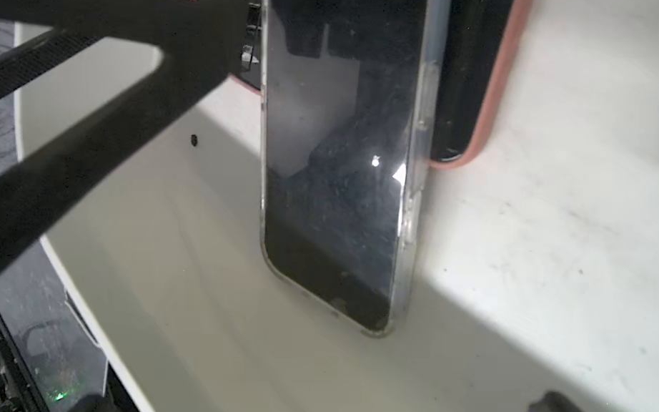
> Work out whether point x=364, y=51 or point x=610, y=121 is the more distant one.
Point x=364, y=51.
> Figure out the depth difference between point x=630, y=323 and the closer point x=129, y=123
4.8 cm.
> Is point x=567, y=353 set back farther from the camera than point x=307, y=350? (yes/no)
No.
> Report the depth value at point x=229, y=106.
24.6 cm.
